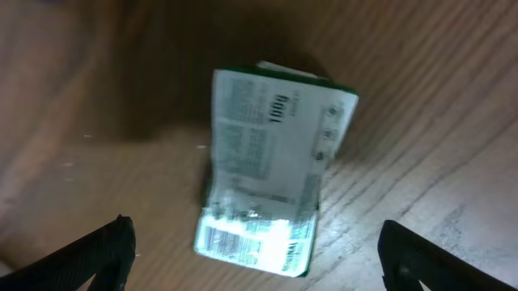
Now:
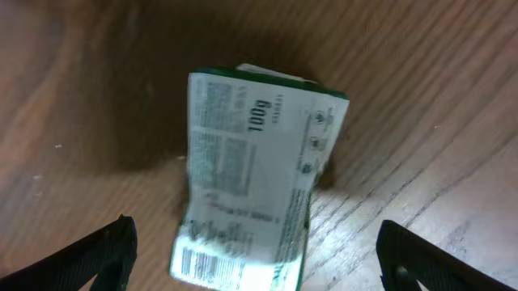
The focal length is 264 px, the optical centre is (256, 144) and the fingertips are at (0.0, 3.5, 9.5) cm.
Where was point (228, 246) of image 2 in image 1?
[248, 224]
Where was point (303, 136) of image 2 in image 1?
[318, 127]
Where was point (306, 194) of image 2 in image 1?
[318, 179]
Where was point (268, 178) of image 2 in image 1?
[285, 164]
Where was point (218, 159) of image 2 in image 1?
[241, 147]
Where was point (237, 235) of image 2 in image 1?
[257, 215]
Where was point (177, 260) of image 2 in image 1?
[201, 237]
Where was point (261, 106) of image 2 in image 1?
[281, 100]
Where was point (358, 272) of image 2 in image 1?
[362, 252]
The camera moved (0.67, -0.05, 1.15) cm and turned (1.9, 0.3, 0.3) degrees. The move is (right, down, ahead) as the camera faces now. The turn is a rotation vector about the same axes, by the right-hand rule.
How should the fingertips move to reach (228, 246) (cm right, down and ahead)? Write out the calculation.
Same point in image 1: (248, 224)
Lens distortion: small
Without the rotation = (248, 224) rotated by (-1.9, -0.3, -0.3) degrees = (247, 234)
Disparity in x = 247 − 228 = 19 px
Pixels from centre = 247 − 256 = -9 px
Depth = (focal length × move right − pixels from centre × move ahead) ÷ disparity = (264 × 0.67 − (-9) × 1.15) ÷ 19 = (176.88 − (-10.35)) ÷ 19 = 187.23 ÷ 19 = 9.9 cm
Right of the camera = (x − centre x) × depth ÷ focal length = (228 − 256) × 9.9 ÷ 264 = -1.1 cm
Down from the camera = (y − centre y) × depth ÷ focal length = (246 − 144) × 9.9 ÷ 264 = 3.8 cm
Offset = (right, down, depth) − fingertips = (-1.1, 3.8, 9.9) − (0.0, 3.5, 9.5) = (-1.1, 0.3, 0.4) cm
Between the fingers? yes
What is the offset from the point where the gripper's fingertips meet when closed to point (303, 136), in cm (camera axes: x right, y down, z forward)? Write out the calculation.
Same point in image 1: (318, 127)
Lens distortion: small
Without the rotation = (318, 127) rotated by (-1.9, -0.3, -0.3) degrees = (316, 135)
Disparity in x = 316 − 303 = 13 px
Pixels from centre = 316 − 256 = 60 px
Depth = (focal length × move right − pixels from centre × move ahead) ÷ disparity = (264 × 0.67 − 60 × 1.15) ÷ 13 = (176.88 − 69) ÷ 13 = 107.88 ÷ 13 = 8.3 cm
Right of the camera = (x − centre x) × depth ÷ focal length = (303 − 256) × 8.3 ÷ 264 = 1.5 cm
Down from the camera = (y − centre y) × depth ÷ focal length = (136 − 144) × 8.3 ÷ 264 = -0.3 cm
Offset = (right, down, depth) − fingertips = (1.5, -0.3, 8.3) − (0.0, 3.5, 9.5) = (1.5, -3.8, -1.2) cm
Between the fingers? no
